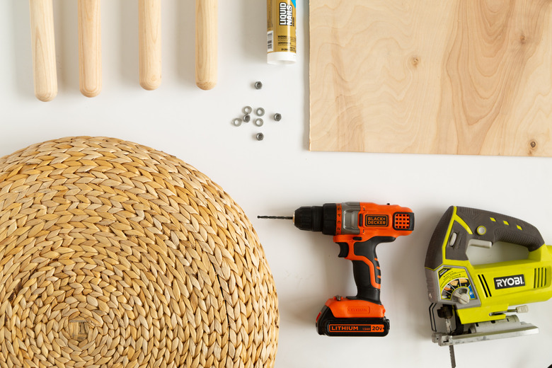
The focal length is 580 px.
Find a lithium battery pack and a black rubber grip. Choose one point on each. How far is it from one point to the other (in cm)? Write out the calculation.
Lithium battery pack: at (350, 325), depth ~ 84.4 cm
Black rubber grip: at (479, 232), depth ~ 88.4 cm
Gap in the image plane ~ 23.9 cm
Depth gap = 88.4 - 84.4 = 4.0 cm
Total distance = sqrt(gap in the image plane**2 + depth gap**2) = sqrt(23.9**2 + 4.0**2) = 24.2 cm
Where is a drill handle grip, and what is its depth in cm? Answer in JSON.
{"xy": [365, 266], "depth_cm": 85.7}
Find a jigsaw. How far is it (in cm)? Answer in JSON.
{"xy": [483, 284], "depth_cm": 87.6}
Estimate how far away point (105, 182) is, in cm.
77.2
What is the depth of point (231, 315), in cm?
77.0
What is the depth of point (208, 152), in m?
0.885
